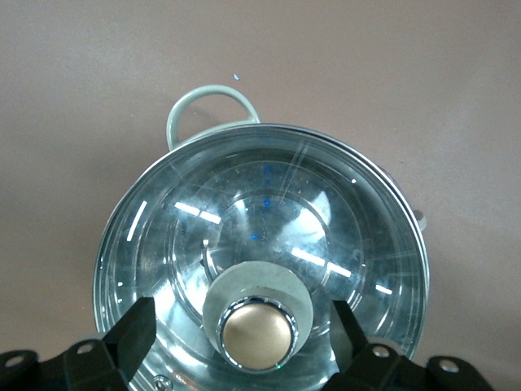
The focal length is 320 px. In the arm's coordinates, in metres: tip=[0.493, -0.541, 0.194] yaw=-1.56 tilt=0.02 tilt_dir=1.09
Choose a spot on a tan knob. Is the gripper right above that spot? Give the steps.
Tan knob: at (257, 331)
Where the gripper would land: (244, 311)
Offset right in the image ≈ 0.007 m
Offset up in the image ≈ -0.012 m
Image right, in the arm's axes = (cos(yaw), sin(yaw)) = (cos(-1.56), sin(-1.56)) = (0.011, -1.000)
Image up, in the arm's axes = (-sin(yaw), cos(yaw)) = (1.000, 0.011)
Move = offset right × image right + offset up × image up = 0.007 × (0.011, -1.000) + (-0.012) × (1.000, 0.011) = (-0.012, -0.007) m
Goal = tip + move = (0.493, -0.541) + (-0.012, -0.007) = (0.481, -0.548) m
Length of the move = √((-0.012)² + (-0.007)²) = 0.014 m
Lined up (within 0.02 m)? 0.014 < 0.02, so yes
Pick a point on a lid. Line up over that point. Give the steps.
Lid: at (279, 195)
Where the gripper would land: (244, 311)
Offset right in the image ≈ 0.025 m
Offset up in the image ≈ 0.053 m
Image right, in the arm's axes = (cos(yaw), sin(yaw)) = (cos(-1.56), sin(-1.56)) = (0.011, -1.000)
Image up, in the arm's axes = (-sin(yaw), cos(yaw)) = (1.000, 0.011)
Move = offset right × image right + offset up × image up = 0.025 × (0.011, -1.000) + 0.053 × (1.000, 0.011) = (0.053, -0.024) m
Goal = tip + move = (0.493, -0.541) + (0.053, -0.024) = (0.546, -0.565) m
Length of the move = √(0.053² + (-0.024)²) = 0.058 m
Already lined up (within 0.02 m)? 0.058 ≥ 0.02, so no
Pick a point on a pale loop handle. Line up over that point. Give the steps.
Pale loop handle: at (203, 91)
Where the gripper would land: (244, 311)
Offset right in the image ≈ -0.040 m
Offset up in the image ≈ 0.146 m
Image right, in the arm's axes = (cos(yaw), sin(yaw)) = (cos(-1.56), sin(-1.56)) = (0.011, -1.000)
Image up, in the arm's axes = (-sin(yaw), cos(yaw)) = (1.000, 0.011)
Move = offset right × image right + offset up × image up = -0.040 × (0.011, -1.000) + 0.146 × (1.000, 0.011) = (0.146, 0.042) m
Goal = tip + move = (0.493, -0.541) + (0.146, 0.042) = (0.639, -0.499) m
Length of the move = √(0.146² + 0.042²) = 0.152 m
Already lined up (within 0.02 m)? 0.152 ≥ 0.02, so no
